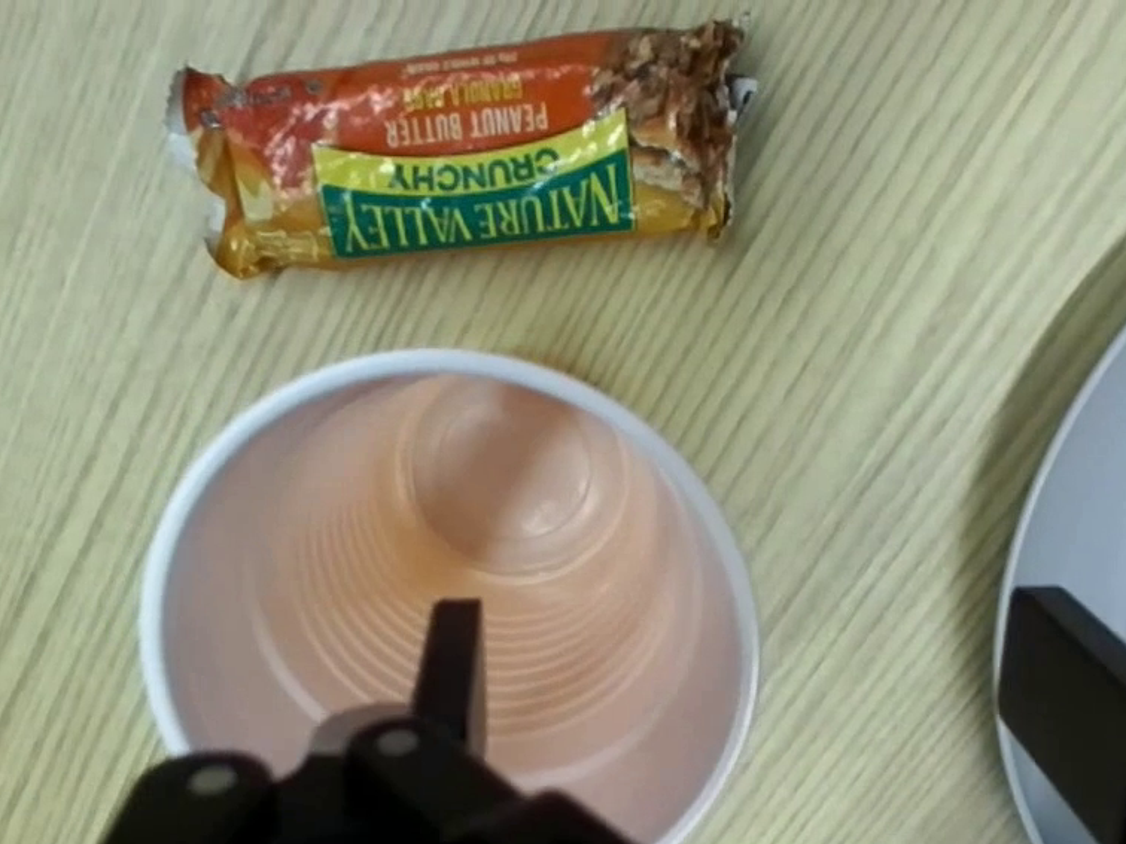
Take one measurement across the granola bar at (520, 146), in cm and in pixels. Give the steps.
Actual size ≈ 11.8 cm
Opposite edges: (199, 176), (734, 127)
Size in the image = √((734 - 199)² + (176 - 127)²) = 537 px
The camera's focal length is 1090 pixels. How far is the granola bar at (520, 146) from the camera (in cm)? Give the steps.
Distance = focal length · actual size / size in the image = 1090 · 11.8 / 537 = 24.0 cm
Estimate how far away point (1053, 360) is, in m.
0.260
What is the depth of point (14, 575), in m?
0.295
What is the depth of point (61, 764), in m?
0.311
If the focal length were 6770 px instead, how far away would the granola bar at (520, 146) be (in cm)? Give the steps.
Distance = focal length · actual size / size in the image = 6770 · 11.8 / 537 = 148.8 cm
